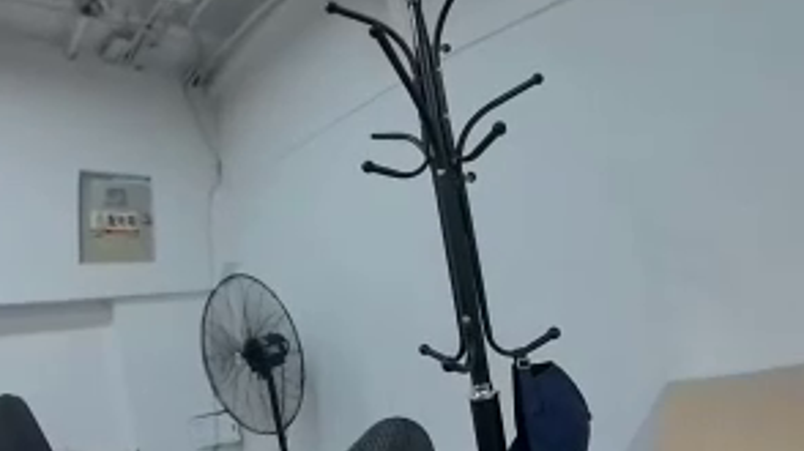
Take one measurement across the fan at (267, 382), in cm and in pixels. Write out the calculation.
True span: about 49.9 cm
Edge pixels: (209, 382), (302, 382)
Apparent span = 302 - 209 = 93 px
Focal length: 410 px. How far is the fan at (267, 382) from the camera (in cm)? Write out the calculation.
Depth = focal length * true span / apparent span = 410 * 49.9 / 93 = 220.0 cm
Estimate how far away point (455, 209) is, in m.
0.723
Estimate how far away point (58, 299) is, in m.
2.089
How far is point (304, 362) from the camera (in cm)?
243.1
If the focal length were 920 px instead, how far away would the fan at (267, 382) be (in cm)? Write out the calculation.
Depth = focal length * true span / apparent span = 920 * 49.9 / 93 = 493.6 cm
